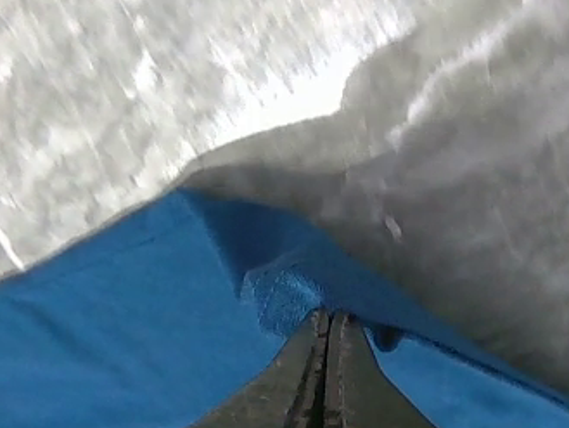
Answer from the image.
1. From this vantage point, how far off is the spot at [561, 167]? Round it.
7 in
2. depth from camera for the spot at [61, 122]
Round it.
9 in
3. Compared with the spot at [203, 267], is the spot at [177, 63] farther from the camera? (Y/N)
N
